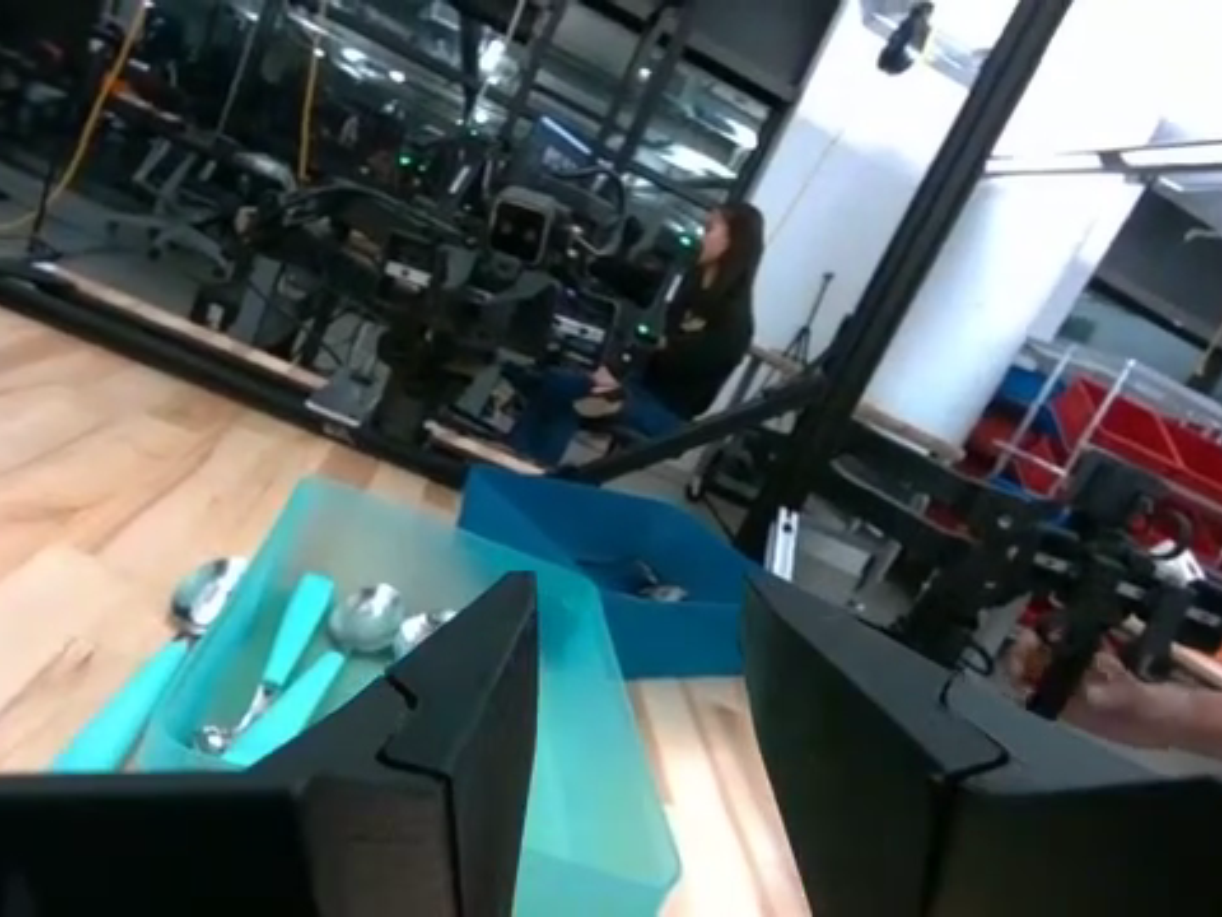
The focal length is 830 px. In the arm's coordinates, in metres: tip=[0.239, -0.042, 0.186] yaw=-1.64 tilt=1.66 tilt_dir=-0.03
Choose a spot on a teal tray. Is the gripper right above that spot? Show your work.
Teal tray: at (558, 739)
Going straight down, the gripper lands: below the image
Error right in the image: about 0.076 m
Error up in the image: about 0.292 m
Image right, in the arm's axes = (cos(yaw), sin(yaw)) = (cos(-1.64), sin(-1.64)) = (-0.069, -0.998)
Image up, in the arm's axes = (-sin(yaw), cos(yaw)) = (0.998, -0.069)
Move = error right * image right + error up * image up = 0.076 * (-0.069, -0.998) + 0.292 * (0.998, -0.069) = (0.286, -0.096) m
New position = tip + move = (0.239, -0.042) + (0.286, -0.096) = (0.525, -0.138) m
Length of the move = sqrt(0.286^2 + (-0.096)^2) = 0.302 m
Lined up (within 0.02 m)? 0.302 >= 0.02, so no
